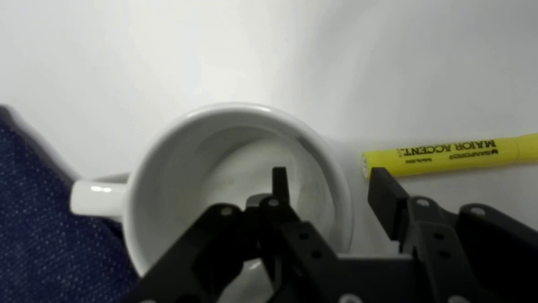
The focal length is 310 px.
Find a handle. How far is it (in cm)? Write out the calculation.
Position in the image: (98, 201)
Edges: (96, 216), (99, 182)
Apparent size = sqrt((99 - 96)^2 + (216 - 182)^2) = 34 px
Real size: about 1.5 cm
Depth = focal length * real size / apparent size = 310 * 1.5 / 34 = 13.7 cm
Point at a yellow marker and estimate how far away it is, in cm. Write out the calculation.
Position in the image: (441, 157)
Edges: (449, 143), (452, 169)
Apparent size = sqrt((452 - 449)^2 + (169 - 143)^2) = 26 px
Real size: about 1.6 cm
Depth = focal length * real size / apparent size = 310 * 1.6 / 26 = 19.1 cm
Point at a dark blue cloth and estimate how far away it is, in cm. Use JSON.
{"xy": [66, 265], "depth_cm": 17.5}
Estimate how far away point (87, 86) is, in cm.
20.9
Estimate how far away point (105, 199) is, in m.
0.14
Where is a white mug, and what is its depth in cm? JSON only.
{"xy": [210, 159], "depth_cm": 18.9}
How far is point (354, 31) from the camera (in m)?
0.20
